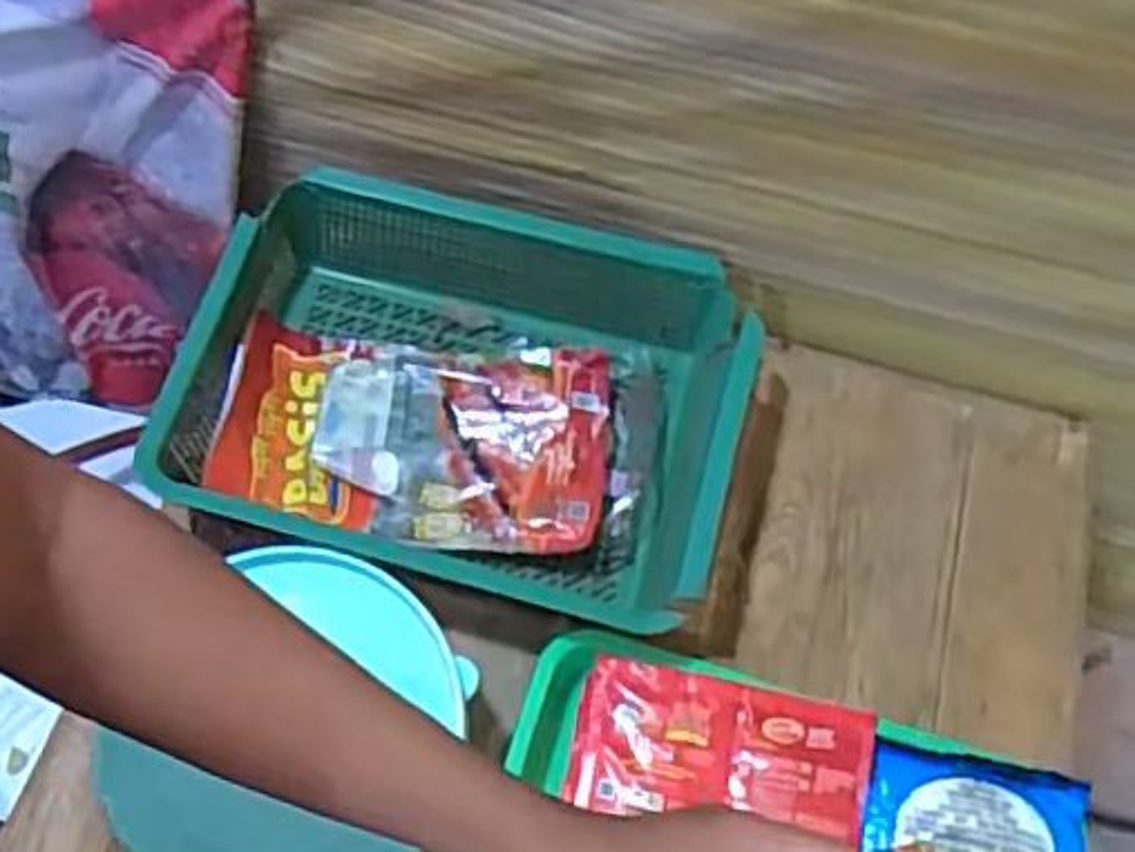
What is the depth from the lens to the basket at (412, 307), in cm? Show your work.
Edge pixels: (186, 330), (732, 484)
Physical span parallel to the image plane ≈ 38.2 cm
Span in the image = √((732 − 186)² + (484 − 330)²) = 567 px
Focal length ≈ 1250 px
Distance = focal length × physical span ÷ span in the image = 1250 × 38.2 ÷ 567 = 84.2 cm
